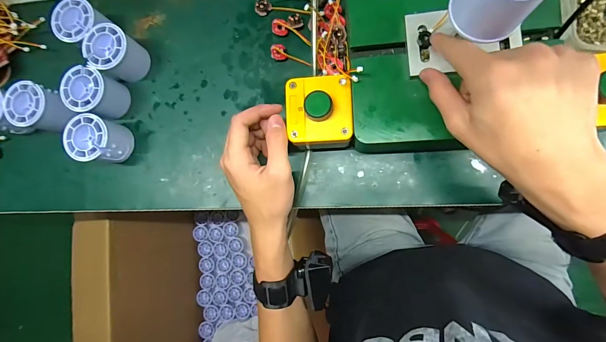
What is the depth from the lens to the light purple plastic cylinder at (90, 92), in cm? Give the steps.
Edges: (60, 82), (130, 105)
Real span across the view ≈ 9.2 cm
Span in pixels = √((130 − 60)² + (105 − 82)²) = 74 px
Focal length ≈ 310 px
Distance = focal length × real span / span in pixels = 310 × 9.2 / 74 = 38.5 cm
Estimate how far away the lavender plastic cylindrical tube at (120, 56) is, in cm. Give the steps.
Edges: (87, 32), (143, 78)
Real span across the view ≈ 9.0 cm
Span in pixels = √((143 − 87)² + (78 − 32)²) = 72 px
Distance = focal length × real span / span in pixels = 310 × 9.0 / 72 = 38.8 cm
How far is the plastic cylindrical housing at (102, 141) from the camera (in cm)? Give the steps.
Edges: (62, 139), (134, 139)
Real span across the view ≈ 9.0 cm
Span in pixels = 134 − 62 = 72 px
Distance = focal length × real span / span in pixels = 310 × 9.0 / 72 = 38.8 cm
